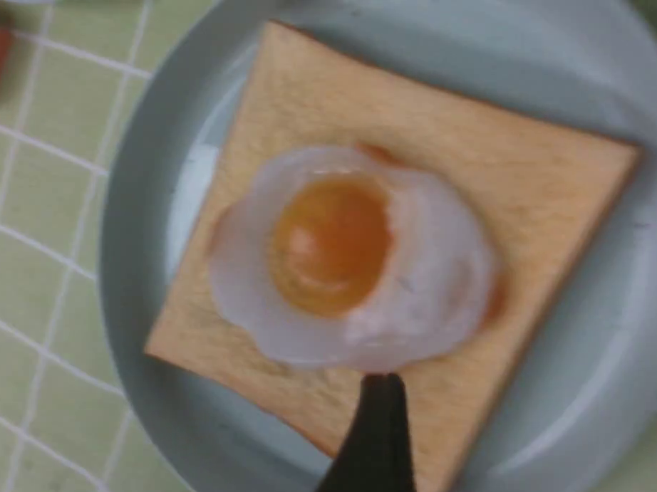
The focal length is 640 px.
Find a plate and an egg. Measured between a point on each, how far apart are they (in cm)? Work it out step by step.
Plate: pixel (564, 59), depth ≈ 17.4 cm
Egg: pixel (355, 262), depth ≈ 18.9 cm
Gap across the image ≈ 7.7 cm
Depth gap = 18.9 - 17.4 = 1.5 cm
Total distance = √(gap across the image² + depth gap²) = √(7.7² + 1.5²) = 7.8 cm
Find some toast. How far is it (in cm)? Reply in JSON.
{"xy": [539, 173], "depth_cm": 17.0}
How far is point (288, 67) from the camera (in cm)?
19.6
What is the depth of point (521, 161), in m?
0.171
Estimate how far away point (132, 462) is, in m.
0.260
